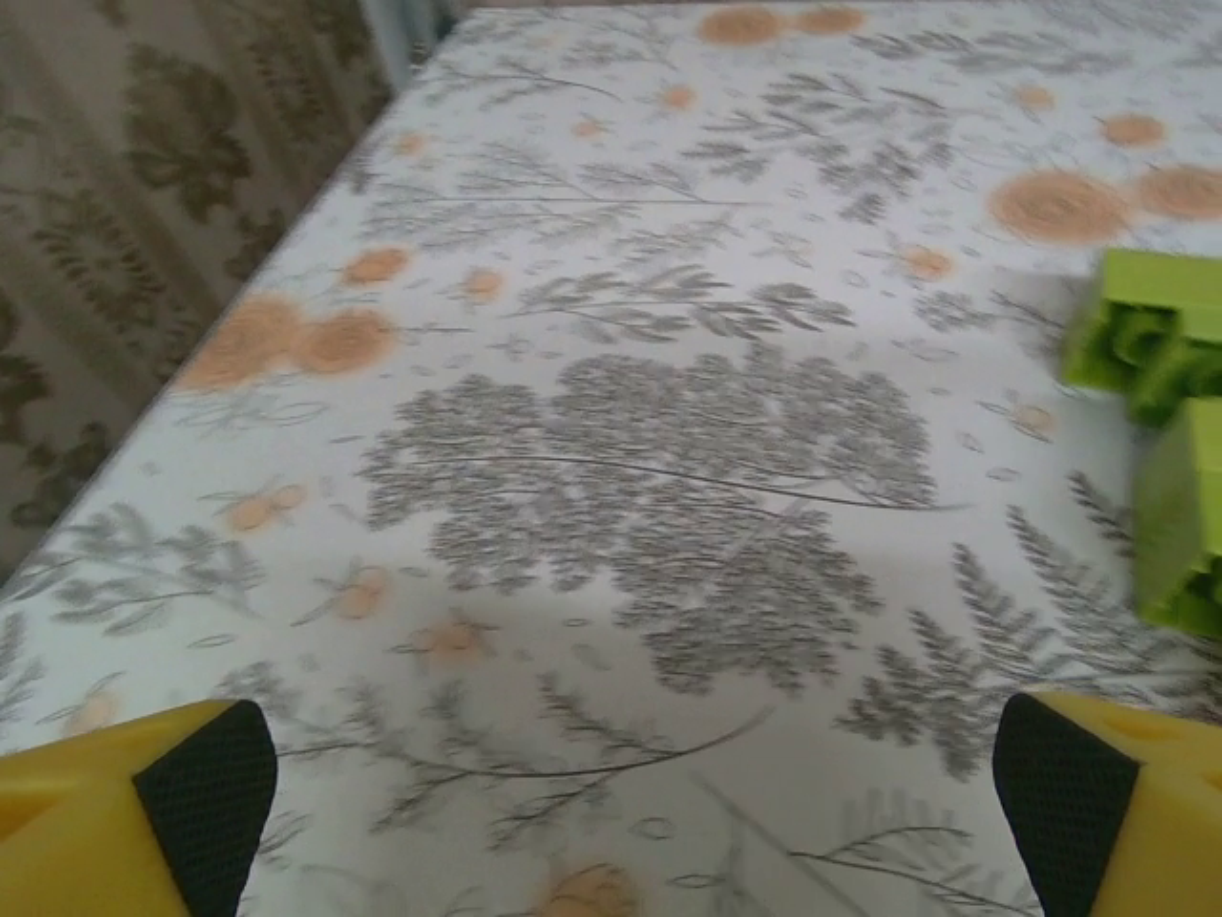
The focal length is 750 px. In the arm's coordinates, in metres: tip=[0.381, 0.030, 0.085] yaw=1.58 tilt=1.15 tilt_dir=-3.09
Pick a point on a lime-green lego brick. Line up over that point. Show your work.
Lime-green lego brick: at (1177, 488)
Where the gripper would land: (666, 852)
Error right in the picture ≈ 0.113 m
Error up in the picture ≈ 0.060 m
Picture right, in the arm's axes = (cos(yaw), sin(yaw)) = (cos(1.58), sin(1.58)) = (-0.009, 1.000)
Picture up, in the arm's axes = (-sin(yaw), cos(yaw)) = (-1.000, -0.009)
Move = error right · picture right + error up · picture up = 0.113 · (-0.009, 1.000) + 0.060 · (-1.000, -0.009) = (-0.061, 0.112) m
Goal = tip + move = (0.381, 0.030) + (-0.061, 0.112) = (0.320, 0.142) m
Distance to move = √((-0.061)² + 0.112²) = 0.128 m
Lined up before moving (within 0.02 m)? 0.128 ≥ 0.02, so no
